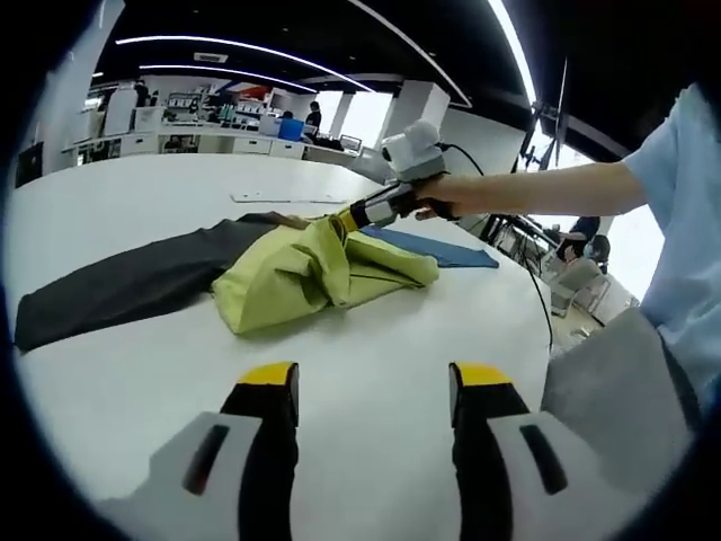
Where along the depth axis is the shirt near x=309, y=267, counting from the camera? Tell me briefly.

The camera is 20.8 centimeters from the shirt near x=309, y=267.

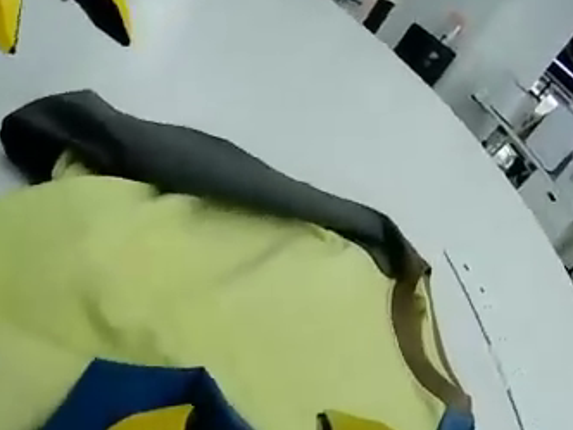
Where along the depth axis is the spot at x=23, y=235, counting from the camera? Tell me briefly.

The camera is 14.7 centimeters from the spot at x=23, y=235.

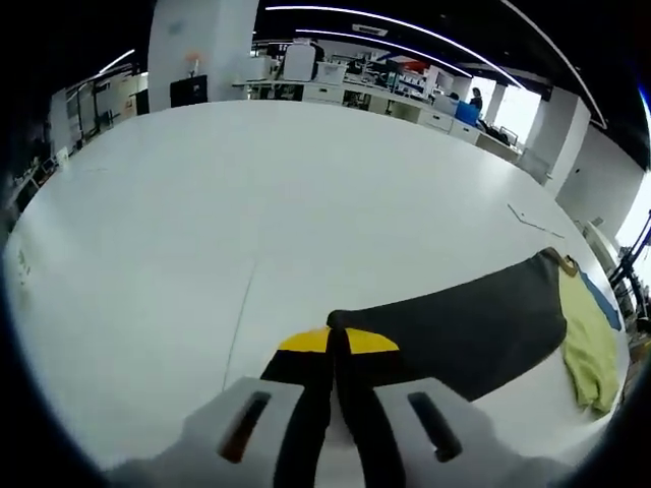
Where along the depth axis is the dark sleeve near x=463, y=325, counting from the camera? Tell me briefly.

The camera is 14.0 centimeters from the dark sleeve near x=463, y=325.

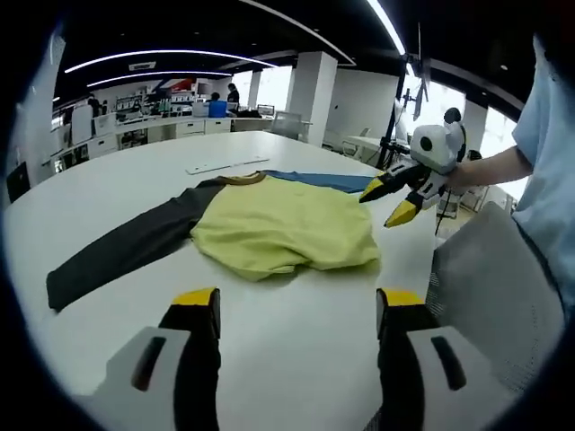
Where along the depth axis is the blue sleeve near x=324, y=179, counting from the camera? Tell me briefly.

The camera is 55.1 centimeters from the blue sleeve near x=324, y=179.

